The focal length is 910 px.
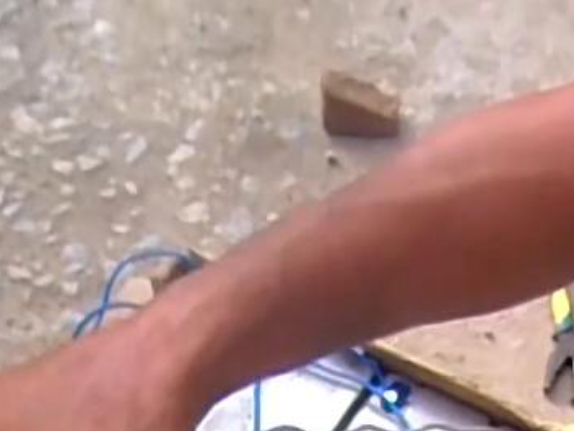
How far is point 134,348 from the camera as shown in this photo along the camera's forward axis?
0.305 meters

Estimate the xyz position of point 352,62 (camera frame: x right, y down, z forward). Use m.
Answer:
(0.079, -0.185, 1.112)

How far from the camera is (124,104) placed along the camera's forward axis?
109.0cm

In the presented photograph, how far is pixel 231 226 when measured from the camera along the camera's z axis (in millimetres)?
941

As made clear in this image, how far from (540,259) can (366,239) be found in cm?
8.1

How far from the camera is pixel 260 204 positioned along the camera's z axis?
986mm

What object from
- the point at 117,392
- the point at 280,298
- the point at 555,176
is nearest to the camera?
the point at 117,392

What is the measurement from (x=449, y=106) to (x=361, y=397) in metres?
0.556

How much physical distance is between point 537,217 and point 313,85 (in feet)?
2.488

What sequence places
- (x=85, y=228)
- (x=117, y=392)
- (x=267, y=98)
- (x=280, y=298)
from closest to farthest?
(x=117, y=392)
(x=280, y=298)
(x=85, y=228)
(x=267, y=98)

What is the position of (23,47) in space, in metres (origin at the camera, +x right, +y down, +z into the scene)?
(-0.324, -0.207, 1.173)

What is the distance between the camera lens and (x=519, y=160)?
0.370 m

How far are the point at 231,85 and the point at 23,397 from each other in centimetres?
84.8

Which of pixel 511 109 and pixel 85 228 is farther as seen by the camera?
pixel 85 228

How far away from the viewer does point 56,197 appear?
0.983 m

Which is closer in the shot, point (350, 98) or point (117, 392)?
point (117, 392)

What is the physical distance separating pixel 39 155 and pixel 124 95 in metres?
0.130

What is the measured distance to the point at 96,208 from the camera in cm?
97.1

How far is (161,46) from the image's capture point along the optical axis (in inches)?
47.25

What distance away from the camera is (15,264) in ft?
2.984

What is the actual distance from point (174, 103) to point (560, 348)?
0.539m

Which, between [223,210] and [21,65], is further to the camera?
[21,65]

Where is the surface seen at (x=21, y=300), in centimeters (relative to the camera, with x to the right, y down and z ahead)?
(-24.6, 7.9, 87.7)
